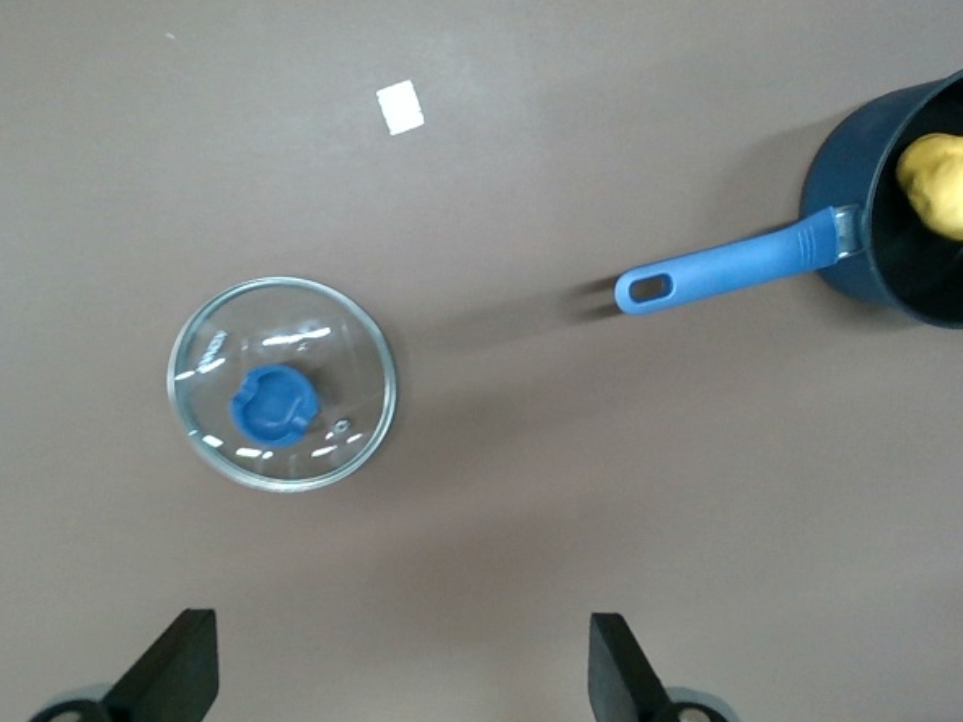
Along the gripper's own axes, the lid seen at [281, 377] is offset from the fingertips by 106 mm to the left, 43 mm up and 284 mm forward.
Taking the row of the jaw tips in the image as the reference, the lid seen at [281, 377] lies above it.
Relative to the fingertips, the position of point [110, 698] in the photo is lower.
